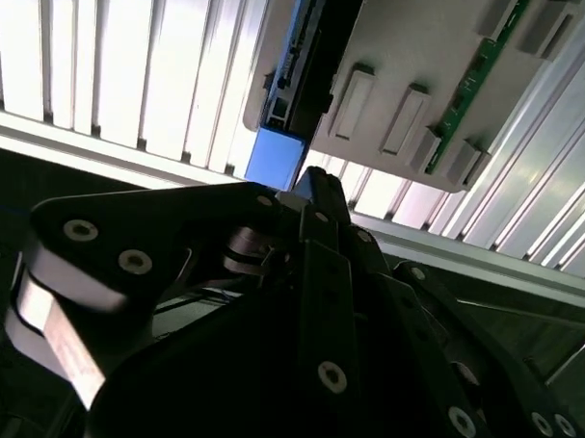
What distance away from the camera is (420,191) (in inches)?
13.95

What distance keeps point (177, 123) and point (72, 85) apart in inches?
3.47

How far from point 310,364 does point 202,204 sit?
53 millimetres

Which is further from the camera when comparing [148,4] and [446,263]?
[446,263]

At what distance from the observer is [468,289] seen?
53.25 inches

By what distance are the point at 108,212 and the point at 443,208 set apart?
0.337m

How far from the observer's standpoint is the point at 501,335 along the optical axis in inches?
59.60

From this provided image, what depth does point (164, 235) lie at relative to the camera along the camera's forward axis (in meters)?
0.084

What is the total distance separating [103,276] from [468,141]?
320mm

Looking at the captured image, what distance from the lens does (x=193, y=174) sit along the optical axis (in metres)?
0.349

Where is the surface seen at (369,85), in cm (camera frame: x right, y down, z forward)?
(5.9, -10.2, 28.9)

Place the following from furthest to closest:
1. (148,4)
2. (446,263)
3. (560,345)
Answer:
(560,345) > (446,263) > (148,4)

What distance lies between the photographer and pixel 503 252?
391 millimetres

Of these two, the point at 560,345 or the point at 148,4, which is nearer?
the point at 148,4

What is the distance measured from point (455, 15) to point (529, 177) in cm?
16.5

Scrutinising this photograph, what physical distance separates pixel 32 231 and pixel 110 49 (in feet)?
0.903

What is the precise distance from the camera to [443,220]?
1.218 feet

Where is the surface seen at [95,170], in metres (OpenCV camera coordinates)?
(-0.180, -0.044, 0.346)

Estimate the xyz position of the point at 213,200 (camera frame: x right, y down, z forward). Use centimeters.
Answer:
(-2.1, -0.5, 10.4)

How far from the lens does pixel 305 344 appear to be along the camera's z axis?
6.9 cm

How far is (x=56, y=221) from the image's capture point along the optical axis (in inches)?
2.87

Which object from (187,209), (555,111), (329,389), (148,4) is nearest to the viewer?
(329,389)

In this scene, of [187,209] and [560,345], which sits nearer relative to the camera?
[187,209]
